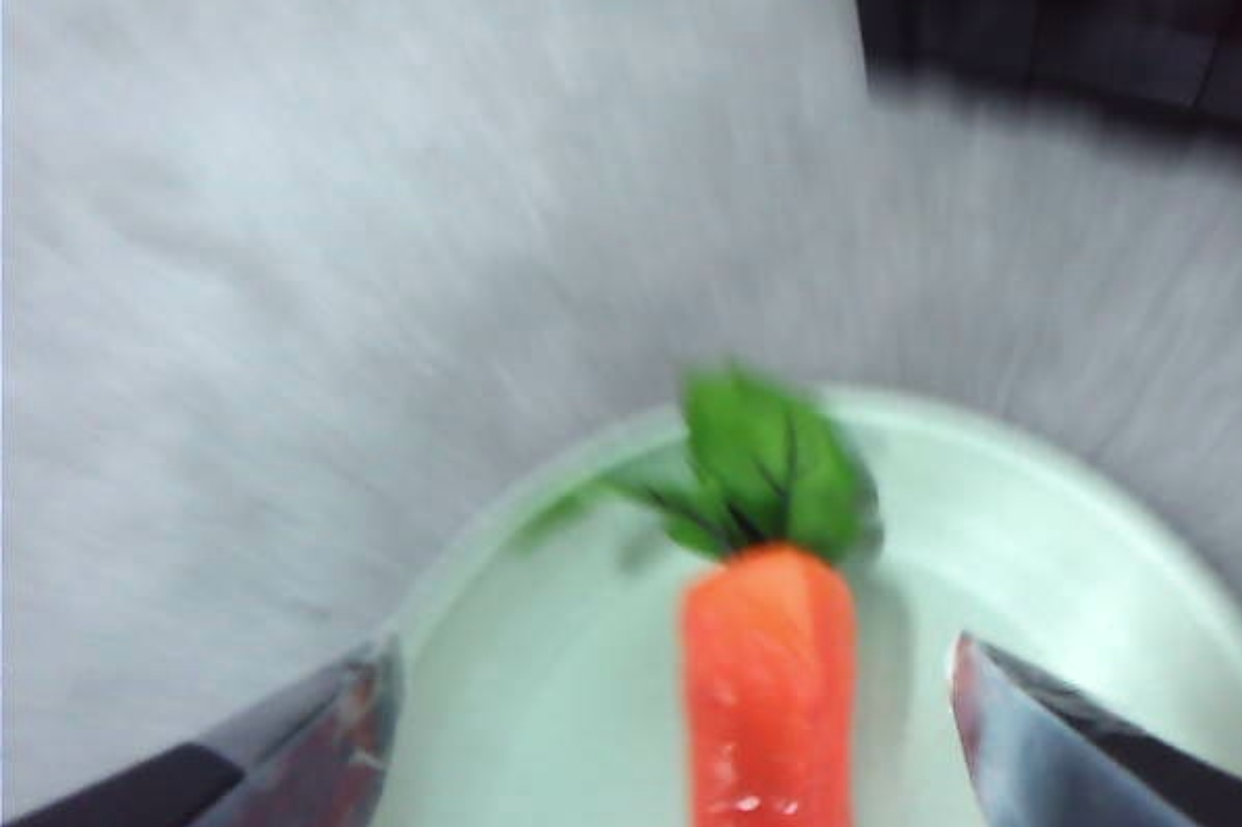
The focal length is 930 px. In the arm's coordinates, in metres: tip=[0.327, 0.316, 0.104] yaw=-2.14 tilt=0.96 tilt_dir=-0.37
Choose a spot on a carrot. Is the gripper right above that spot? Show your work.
Carrot: pixel (767, 732)
Going straight down, the gripper lands at: (757, 766)
Error right in the image ≈ 0.003 m
Error up in the image ≈ 0.007 m
Image right, in the arm's axes = (cos(yaw), sin(yaw)) = (cos(-2.14), sin(-2.14)) = (-0.539, -0.842)
Image up, in the arm's axes = (-sin(yaw), cos(yaw)) = (0.842, -0.539)
Move = error right × image right + error up × image up = 0.003 × (-0.539, -0.842) + 0.007 × (0.842, -0.539) = (0.004, -0.006) m
New position = tip + move = (0.327, 0.316) + (0.004, -0.006) = (0.331, 0.310) m
Distance to move = √(0.004² + (-0.006)²) = 0.007 m
Lined up (within 0.02 m)? 0.007 < 0.02, so yes
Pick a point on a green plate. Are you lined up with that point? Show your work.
Green plate: pixel (518, 771)
Going straight down, the gripper lands at: (757, 766)
Error right in the image ≈ -0.065 m
Error up in the image ≈ 0.012 m
Image right, in the arm's axes = (cos(yaw), sin(yaw)) = (cos(-2.14), sin(-2.14)) = (-0.539, -0.842)
Image up, in the arm's axes = (-sin(yaw), cos(yaw)) = (0.842, -0.539)
Move = error right × image right + error up × image up = -0.065 × (-0.539, -0.842) + 0.012 × (0.842, -0.539) = (0.045, 0.048) m
New position = tip + move = (0.327, 0.316) + (0.045, 0.048) = (0.372, 0.364) m
Distance to move = √(0.045² + 0.048²) = 0.066 m
Lined up (within 0.02 m)? 0.066 ≥ 0.02, so no
